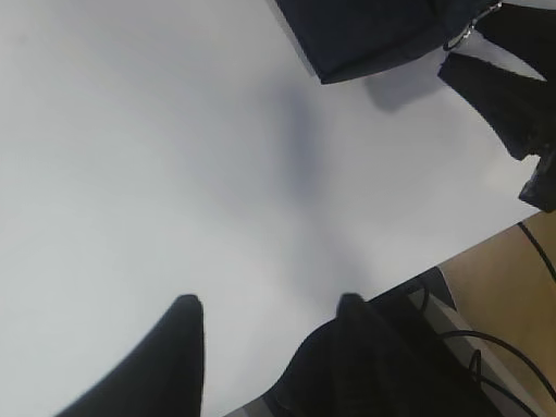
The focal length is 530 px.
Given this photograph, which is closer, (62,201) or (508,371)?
(62,201)

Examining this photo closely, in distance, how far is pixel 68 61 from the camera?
0.37 m

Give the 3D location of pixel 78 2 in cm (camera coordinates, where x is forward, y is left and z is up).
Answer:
(36.8, 13.9, 14.4)

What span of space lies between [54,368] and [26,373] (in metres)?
0.02

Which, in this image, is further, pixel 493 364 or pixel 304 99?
pixel 493 364

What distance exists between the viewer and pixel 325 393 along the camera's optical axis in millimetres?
771

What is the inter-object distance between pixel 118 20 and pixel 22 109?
3.61 inches

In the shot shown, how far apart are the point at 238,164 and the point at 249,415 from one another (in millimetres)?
604

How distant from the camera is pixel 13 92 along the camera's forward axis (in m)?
0.36

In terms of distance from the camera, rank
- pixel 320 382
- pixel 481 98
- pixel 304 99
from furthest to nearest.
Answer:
pixel 320 382, pixel 304 99, pixel 481 98

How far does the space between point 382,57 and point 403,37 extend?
2.3 centimetres

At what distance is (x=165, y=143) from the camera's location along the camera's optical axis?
390mm

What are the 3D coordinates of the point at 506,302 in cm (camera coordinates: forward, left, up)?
(135.6, -56.1, -22.9)

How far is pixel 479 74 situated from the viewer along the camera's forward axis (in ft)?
1.04

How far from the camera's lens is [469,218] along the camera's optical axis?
449 millimetres

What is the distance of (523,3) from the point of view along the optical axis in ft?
1.44

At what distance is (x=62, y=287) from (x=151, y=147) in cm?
12.0

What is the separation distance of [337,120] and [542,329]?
1204 millimetres

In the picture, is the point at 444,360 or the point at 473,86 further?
the point at 444,360

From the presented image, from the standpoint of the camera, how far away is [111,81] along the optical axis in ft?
1.24

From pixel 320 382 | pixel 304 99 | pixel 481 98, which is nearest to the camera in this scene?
pixel 481 98

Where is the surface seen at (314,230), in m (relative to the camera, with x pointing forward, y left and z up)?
(0.422, -0.029, -0.017)

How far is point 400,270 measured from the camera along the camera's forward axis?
1.445 feet
